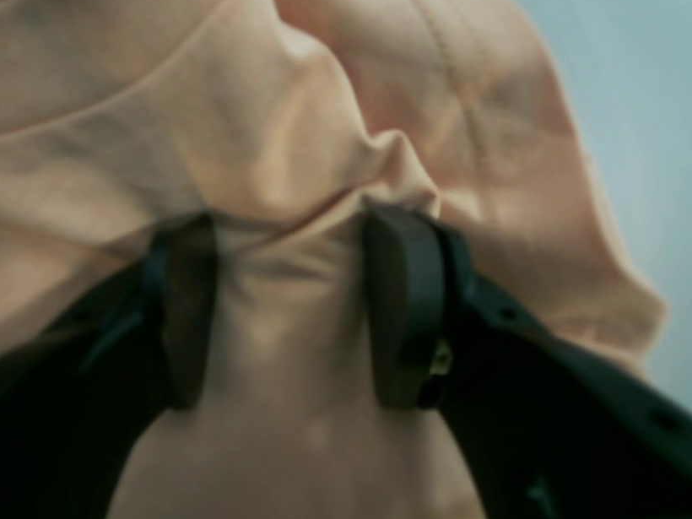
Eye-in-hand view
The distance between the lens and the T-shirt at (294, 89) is 10 cm.
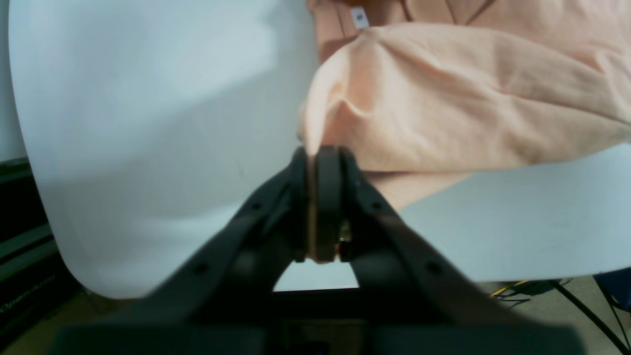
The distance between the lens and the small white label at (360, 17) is 17 cm.
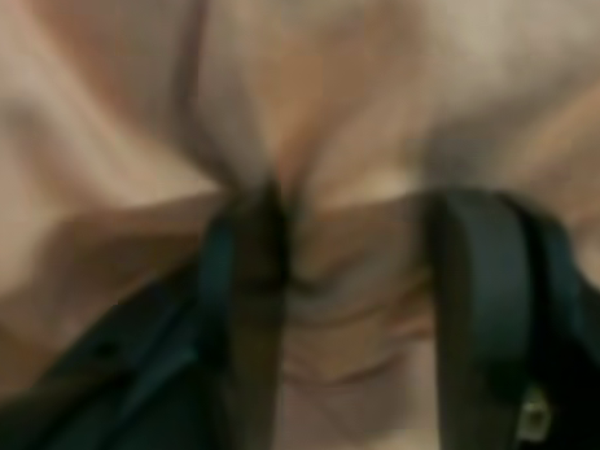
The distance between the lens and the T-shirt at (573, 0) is 10 cm.
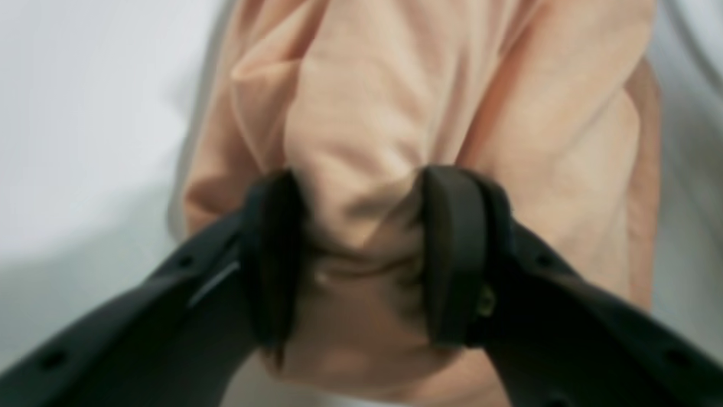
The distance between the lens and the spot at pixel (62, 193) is 11 cm.
